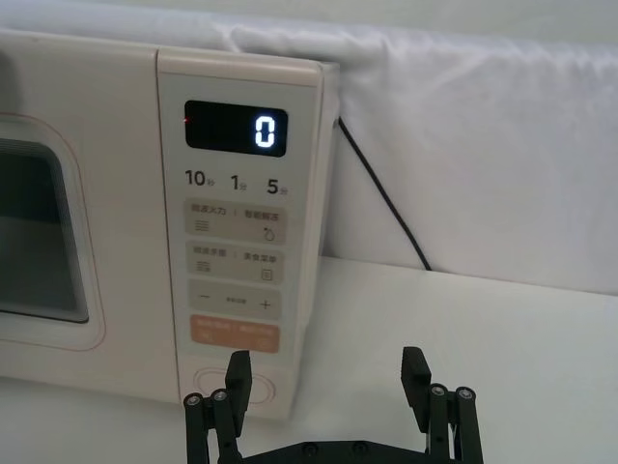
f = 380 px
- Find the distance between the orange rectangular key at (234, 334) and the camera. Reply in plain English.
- Relative to the camera, the orange rectangular key at (234, 334) sits at a depth of 24.5 cm.
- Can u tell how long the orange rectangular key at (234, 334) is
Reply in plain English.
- The real-world length of the orange rectangular key at (234, 334) comes to approximately 5.8 cm.
